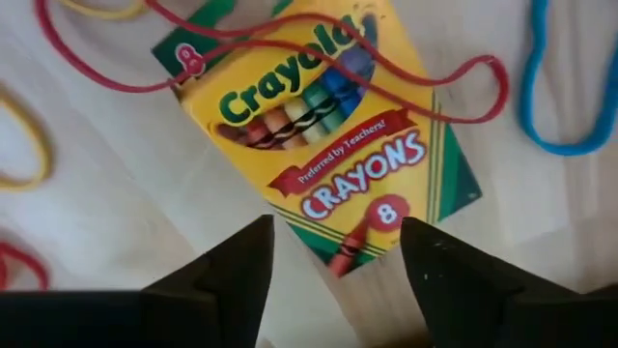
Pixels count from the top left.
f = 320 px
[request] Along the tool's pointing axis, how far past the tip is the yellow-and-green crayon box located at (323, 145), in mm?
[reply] Close to 10 mm.
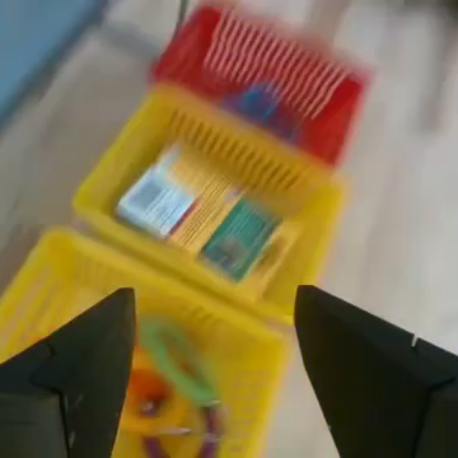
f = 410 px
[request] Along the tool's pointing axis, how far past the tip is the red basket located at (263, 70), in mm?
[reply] Close to 292 mm.
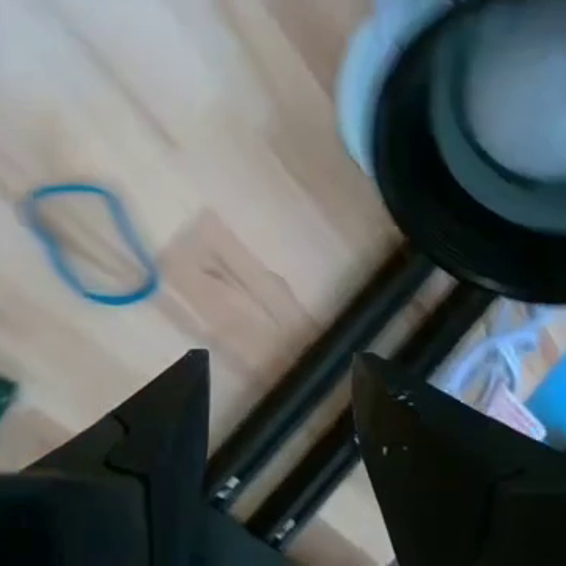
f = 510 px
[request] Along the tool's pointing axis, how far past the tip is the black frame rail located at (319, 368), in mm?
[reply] Close to 165 mm.
